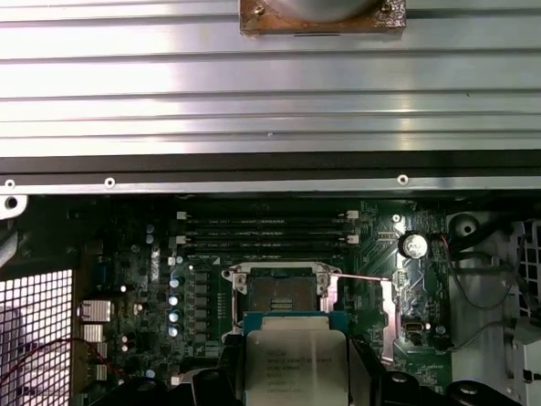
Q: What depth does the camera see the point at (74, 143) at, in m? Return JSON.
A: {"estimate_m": 0.355}
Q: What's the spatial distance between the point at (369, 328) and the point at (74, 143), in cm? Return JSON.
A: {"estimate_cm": 32.8}
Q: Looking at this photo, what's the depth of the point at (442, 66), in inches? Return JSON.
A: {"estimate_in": 13.6}
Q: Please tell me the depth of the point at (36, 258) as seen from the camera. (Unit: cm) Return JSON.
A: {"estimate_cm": 22.2}
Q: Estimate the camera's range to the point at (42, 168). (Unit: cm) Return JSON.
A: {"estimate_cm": 17.2}
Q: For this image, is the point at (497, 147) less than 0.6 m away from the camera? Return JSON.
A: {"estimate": true}
